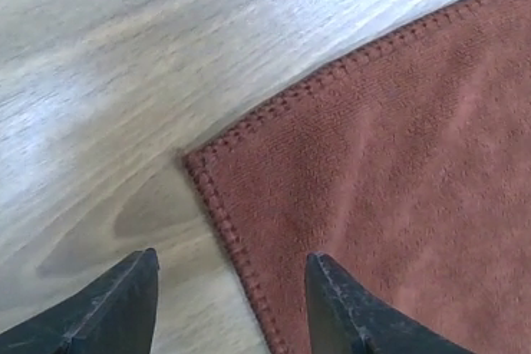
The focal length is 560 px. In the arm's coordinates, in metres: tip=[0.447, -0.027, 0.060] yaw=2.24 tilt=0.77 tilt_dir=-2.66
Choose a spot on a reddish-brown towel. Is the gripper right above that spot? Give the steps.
Reddish-brown towel: pixel (498, 164)
Going straight down, the gripper lands at: (213, 232)
Gap right in the image ~ 0.107 m
Gap up in the image ~ 0.021 m
Image right, in the arm's axes = (cos(yaw), sin(yaw)) = (cos(2.24), sin(2.24)) = (-0.620, 0.784)
Image up, in the arm's axes = (-sin(yaw), cos(yaw)) = (-0.784, -0.620)
Move = gap right * image right + gap up * image up = 0.107 * (-0.620, 0.784) + 0.021 * (-0.784, -0.620) = (-0.083, 0.071) m
Goal = tip + move = (0.447, -0.027) + (-0.083, 0.071) = (0.364, 0.044) m
Length of the move = sqrt((-0.083)**2 + 0.071**2) = 0.109 m
Lined up (within 0.02 m)? 0.109 >= 0.02, so no
